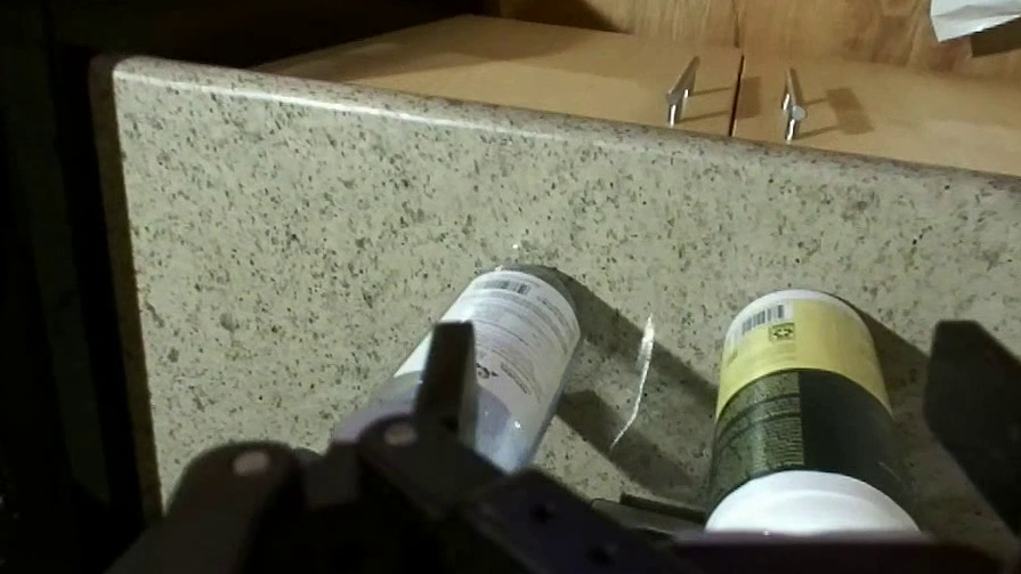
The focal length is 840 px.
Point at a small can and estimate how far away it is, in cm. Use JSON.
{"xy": [807, 467], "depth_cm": 31.3}
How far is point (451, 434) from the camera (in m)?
0.12
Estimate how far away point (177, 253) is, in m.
0.56
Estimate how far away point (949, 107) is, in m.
0.84
